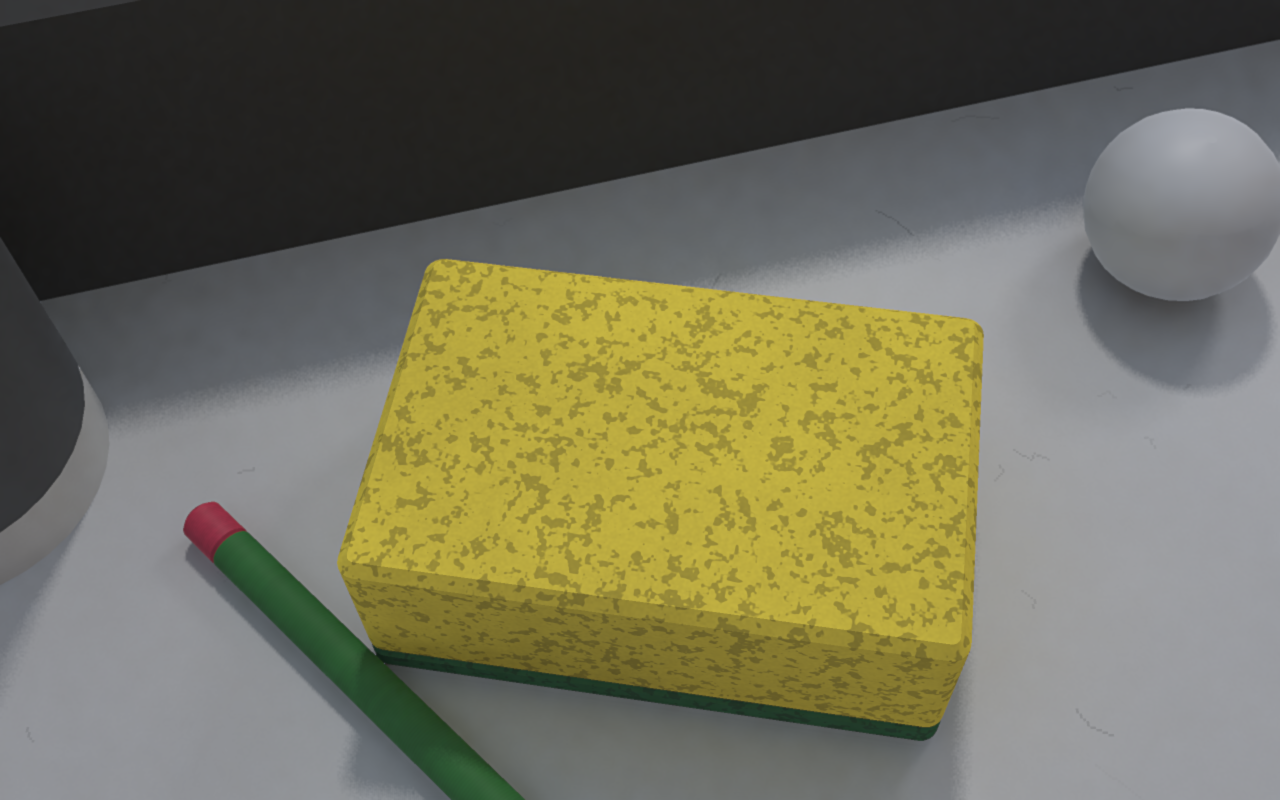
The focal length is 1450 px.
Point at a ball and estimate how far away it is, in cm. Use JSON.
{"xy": [1183, 204], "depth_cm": 28.5}
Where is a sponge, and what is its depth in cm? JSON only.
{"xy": [676, 497], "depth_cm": 24.6}
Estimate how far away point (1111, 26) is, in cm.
33.8
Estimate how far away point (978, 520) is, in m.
0.286
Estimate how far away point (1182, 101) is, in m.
0.347
